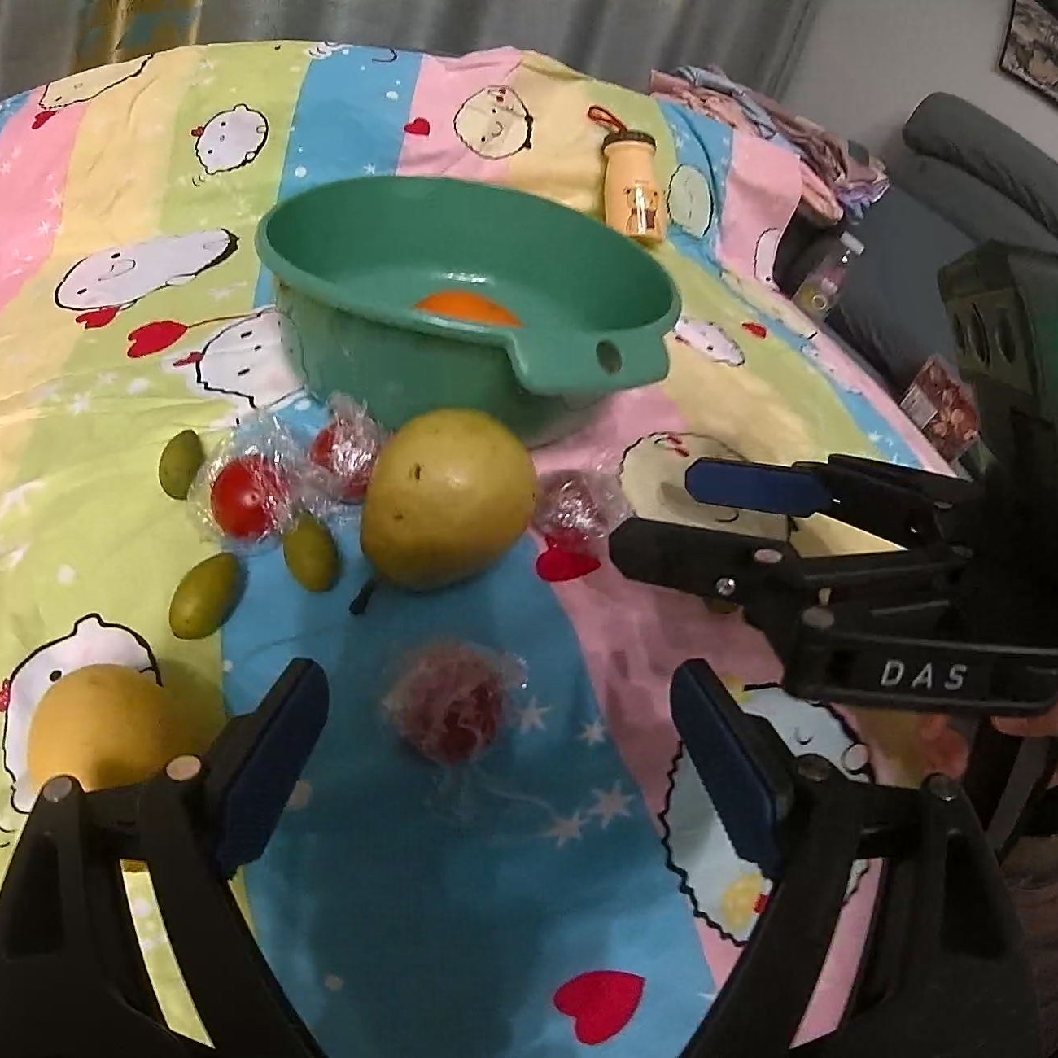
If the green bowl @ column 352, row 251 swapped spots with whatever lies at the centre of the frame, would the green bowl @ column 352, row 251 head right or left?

right

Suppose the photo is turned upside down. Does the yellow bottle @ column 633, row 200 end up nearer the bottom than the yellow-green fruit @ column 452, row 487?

yes

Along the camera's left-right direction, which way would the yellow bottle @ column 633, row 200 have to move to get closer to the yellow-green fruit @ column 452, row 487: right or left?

left

